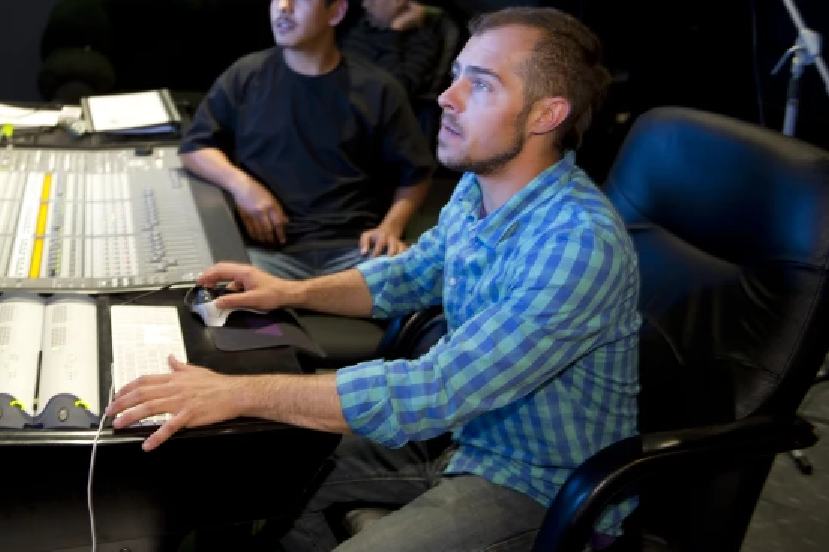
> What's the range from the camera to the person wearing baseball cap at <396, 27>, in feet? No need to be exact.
14 feet
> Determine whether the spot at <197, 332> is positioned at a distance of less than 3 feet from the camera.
No
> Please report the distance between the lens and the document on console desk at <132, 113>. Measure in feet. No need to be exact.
11 feet
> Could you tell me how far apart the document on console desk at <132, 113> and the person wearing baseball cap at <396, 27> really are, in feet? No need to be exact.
4 feet
